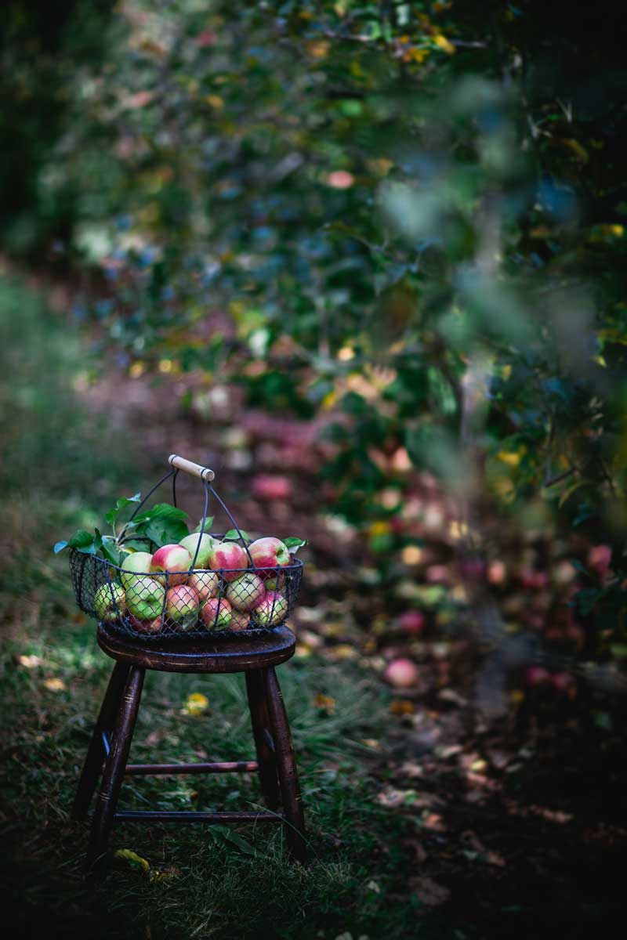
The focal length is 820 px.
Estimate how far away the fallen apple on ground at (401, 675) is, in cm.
330.1
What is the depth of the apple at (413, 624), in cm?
369.8
